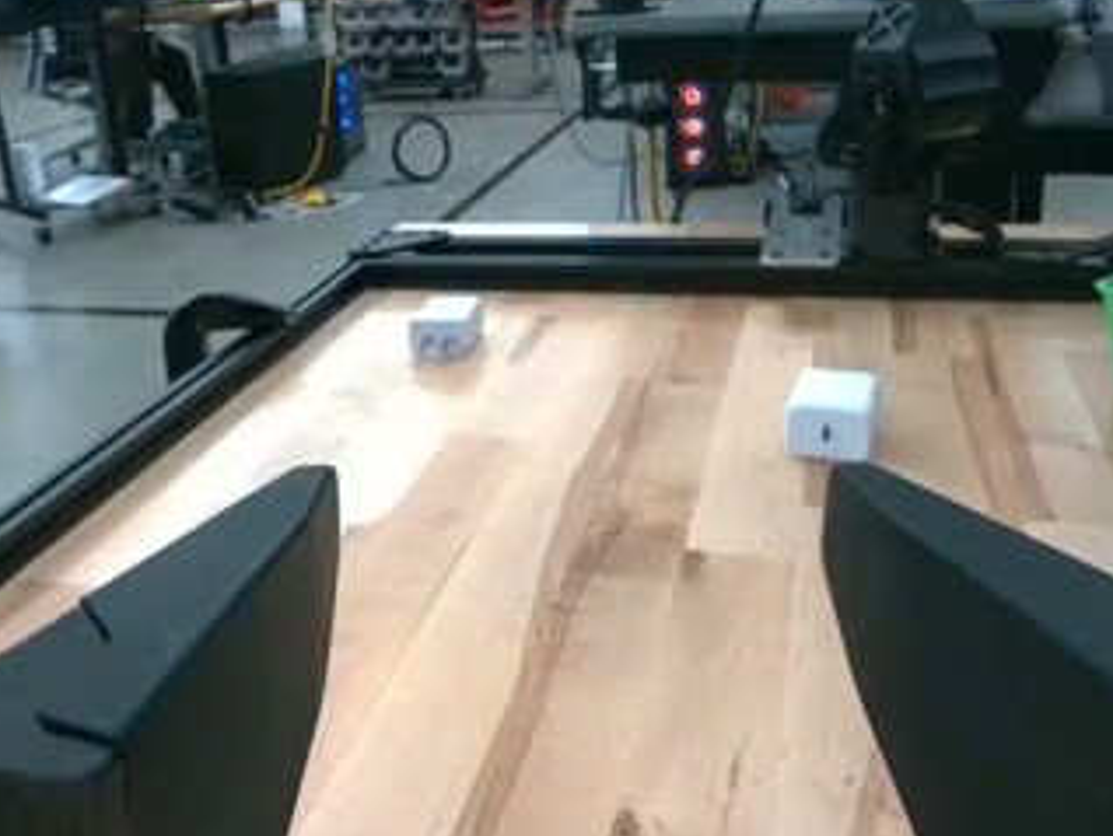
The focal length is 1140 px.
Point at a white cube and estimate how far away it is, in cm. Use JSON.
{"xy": [838, 397], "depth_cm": 52.1}
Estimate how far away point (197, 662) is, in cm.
6.8
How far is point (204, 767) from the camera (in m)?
0.069
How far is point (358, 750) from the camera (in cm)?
36.0
